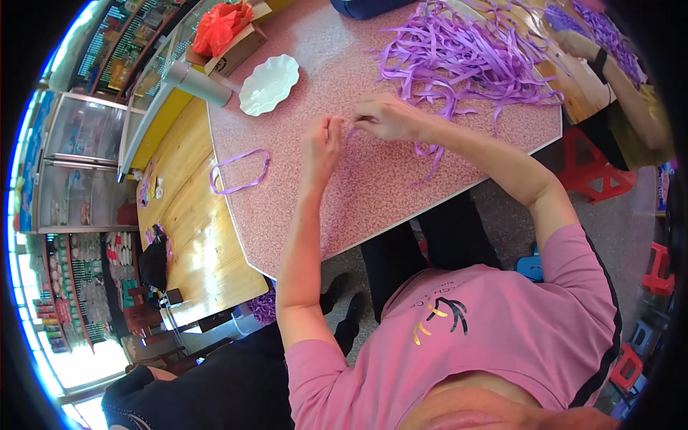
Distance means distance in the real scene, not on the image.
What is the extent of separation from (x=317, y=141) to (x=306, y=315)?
28.1 centimetres

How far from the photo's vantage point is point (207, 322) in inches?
44.91

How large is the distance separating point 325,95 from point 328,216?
26.7cm

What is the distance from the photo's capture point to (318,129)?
0.332 m

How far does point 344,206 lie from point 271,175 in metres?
0.192

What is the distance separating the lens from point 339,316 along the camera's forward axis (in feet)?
3.983

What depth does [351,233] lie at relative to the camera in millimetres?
413

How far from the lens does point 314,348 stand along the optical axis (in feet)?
0.856

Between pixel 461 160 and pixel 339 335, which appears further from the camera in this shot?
pixel 339 335

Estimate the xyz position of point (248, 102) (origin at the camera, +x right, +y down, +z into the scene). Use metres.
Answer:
(-0.260, -0.317, 0.473)

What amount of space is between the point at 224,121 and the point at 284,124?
23.4cm

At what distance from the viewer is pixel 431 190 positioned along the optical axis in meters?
0.367

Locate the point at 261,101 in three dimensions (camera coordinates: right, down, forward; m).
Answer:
(-0.216, -0.309, 0.464)

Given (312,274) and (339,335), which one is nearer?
(312,274)

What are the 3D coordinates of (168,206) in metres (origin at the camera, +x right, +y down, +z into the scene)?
(-0.737, -0.070, 0.686)

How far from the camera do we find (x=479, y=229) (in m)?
0.470

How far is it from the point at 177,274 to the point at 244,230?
1.610 ft

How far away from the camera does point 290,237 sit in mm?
359

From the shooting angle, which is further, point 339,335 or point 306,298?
point 339,335

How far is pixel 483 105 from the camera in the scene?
32.6cm

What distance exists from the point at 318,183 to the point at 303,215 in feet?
0.179
